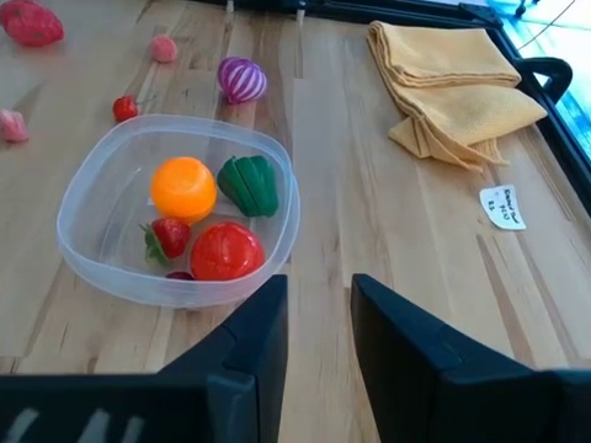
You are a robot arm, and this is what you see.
### If the orange ball at pixel column 182, row 183 were pushed directly toward the centre of the photo, which way would it move in the image, right or left?
(A) right
(B) left
A

### If a printer prints this photo starting from its top edge, which of the green vegetable at pixel column 245, row 177 or the red tomato at pixel column 225, row 247 gets printed first?
(A) the green vegetable
(B) the red tomato
A

